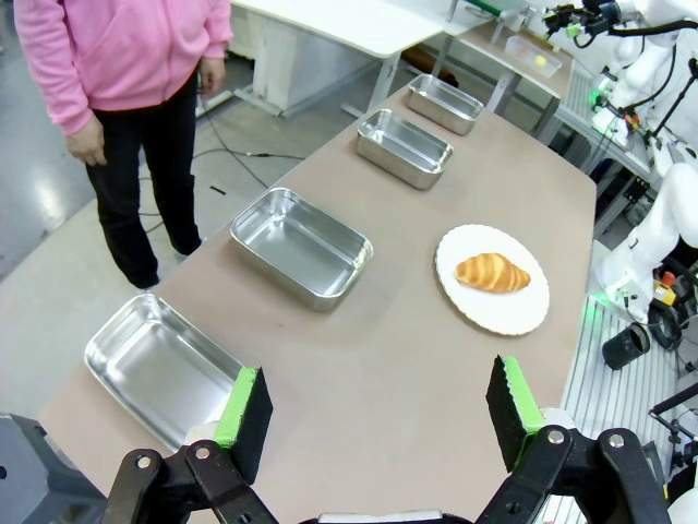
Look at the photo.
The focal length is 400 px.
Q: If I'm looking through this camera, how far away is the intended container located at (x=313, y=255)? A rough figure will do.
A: From the lens, the intended container located at (x=313, y=255) is about 59 centimetres away.
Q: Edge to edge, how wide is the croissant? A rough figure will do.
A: The width across the croissant works out to 6 centimetres.
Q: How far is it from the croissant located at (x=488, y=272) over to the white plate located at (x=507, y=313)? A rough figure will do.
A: The estimated distance from the white plate located at (x=507, y=313) to the croissant located at (x=488, y=272) is 8 centimetres.
